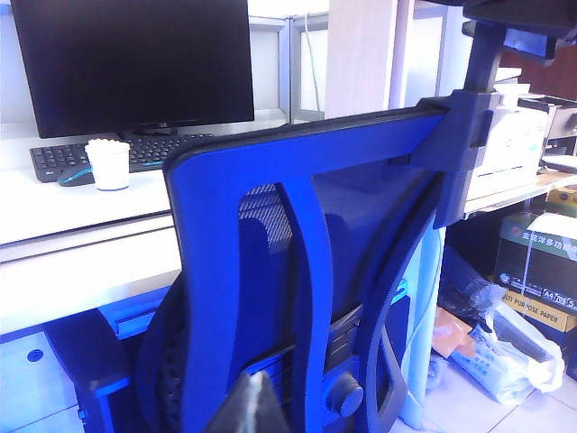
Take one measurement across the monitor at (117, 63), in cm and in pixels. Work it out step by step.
Actual span ≈ 54.5 cm
Edges: (25, 69), (249, 56)
Span in the image = √((249 − 25)² + (69 − 56)²) = 224 px
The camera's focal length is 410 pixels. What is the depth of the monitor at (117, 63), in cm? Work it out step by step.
Distance = focal length × actual span ÷ span in the image = 410 × 54.5 ÷ 224 = 99.8 cm
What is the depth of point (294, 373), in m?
0.54
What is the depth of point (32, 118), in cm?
106.3
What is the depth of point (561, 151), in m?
1.21
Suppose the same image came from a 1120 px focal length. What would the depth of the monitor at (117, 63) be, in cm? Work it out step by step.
Distance = focal length × actual span ÷ span in the image = 1120 × 54.5 ÷ 224 = 272.5 cm
